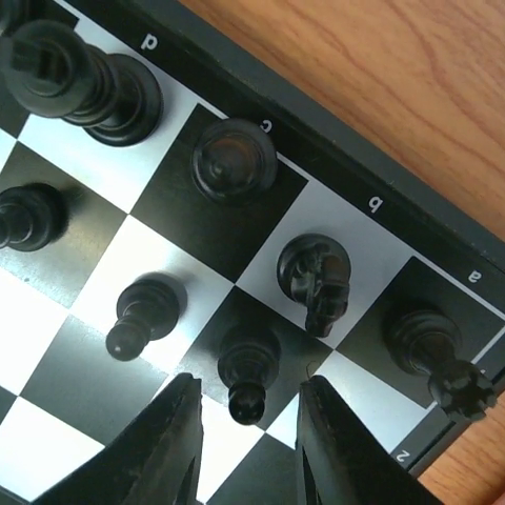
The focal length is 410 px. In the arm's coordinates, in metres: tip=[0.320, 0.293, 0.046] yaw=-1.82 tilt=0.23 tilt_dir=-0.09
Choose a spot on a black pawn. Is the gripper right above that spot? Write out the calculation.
Black pawn: at (248, 363)
Where the gripper would land: (253, 397)
Error right in the picture ~ -0.001 m
Error up in the picture ~ 0.006 m
Picture right, in the arm's axes = (cos(yaw), sin(yaw)) = (cos(-1.82), sin(-1.82)) = (-0.247, -0.969)
Picture up, in the arm's axes = (-sin(yaw), cos(yaw)) = (0.969, -0.247)
Move = error right * picture right + error up * picture up = -0.001 * (-0.247, -0.969) + 0.006 * (0.969, -0.247) = (0.006, -0.001) m
Goal = tip + move = (0.320, 0.293) + (0.006, -0.001) = (0.326, 0.292) m
Length of the move = sqrt(0.006**2 + (-0.001)**2) = 0.006 m
Lined up (within 0.02 m)? 0.006 < 0.02, so yes
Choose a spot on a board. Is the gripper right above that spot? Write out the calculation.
Board: at (180, 240)
Where the gripper would land: (253, 397)
Error right in the picture ~ -0.019 m
Error up in the picture ~ 0.034 m
Picture right, in the arm's axes = (cos(yaw), sin(yaw)) = (cos(-1.82), sin(-1.82)) = (-0.247, -0.969)
Picture up, in the arm's axes = (-sin(yaw), cos(yaw)) = (0.969, -0.247)
Move = error right * picture right + error up * picture up = -0.019 * (-0.247, -0.969) + 0.034 * (0.969, -0.247) = (0.038, 0.010) m
Goal = tip + move = (0.320, 0.293) + (0.038, 0.010) = (0.358, 0.303) m
Length of the move = sqrt(0.038**2 + 0.010**2) = 0.039 m
Lined up (within 0.02 m)? 0.039 >= 0.02, so no
